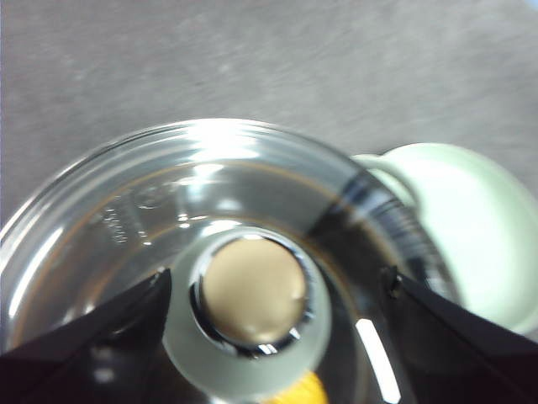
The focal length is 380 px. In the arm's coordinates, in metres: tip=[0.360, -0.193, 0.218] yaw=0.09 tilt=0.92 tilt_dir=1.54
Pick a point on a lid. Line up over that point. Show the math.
Lid: at (189, 197)
Spot straight below the gripper: (271, 289)
Gap right in the picture ≈ -0.044 m
Gap up in the picture ≈ 0.092 m
Picture right, in the arm's axes = (cos(yaw), sin(yaw)) = (cos(0.09), sin(0.09)) = (0.996, 0.090)
Picture up, in the arm's axes = (-sin(yaw), cos(yaw)) = (-0.090, 0.996)
Move = gap right × picture right + gap up × picture up = -0.044 × (0.996, 0.090) + 0.092 × (-0.090, 0.996) = (-0.052, 0.088) m
Goal = tip + move = (0.360, -0.193) + (-0.052, 0.088) = (0.308, -0.105) m
Distance to move = √((-0.052)² + 0.088²) = 0.102 m
Already lined up (within 0.02 m)? 0.102 ≥ 0.02, so no
